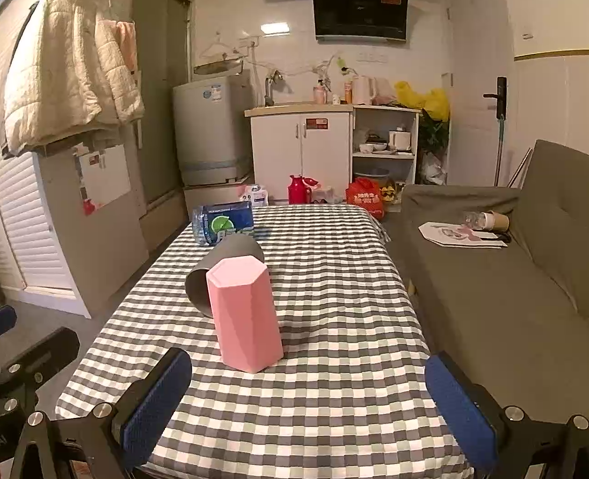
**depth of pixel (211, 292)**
roughly 22.4 centimetres

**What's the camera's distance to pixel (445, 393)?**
roughly 7.6 centimetres

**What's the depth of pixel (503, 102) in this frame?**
roughly 106.3 centimetres

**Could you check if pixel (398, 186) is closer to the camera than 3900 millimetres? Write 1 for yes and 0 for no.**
1

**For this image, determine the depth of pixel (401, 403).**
roughly 19.5 centimetres

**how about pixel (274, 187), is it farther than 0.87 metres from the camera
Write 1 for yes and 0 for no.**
1

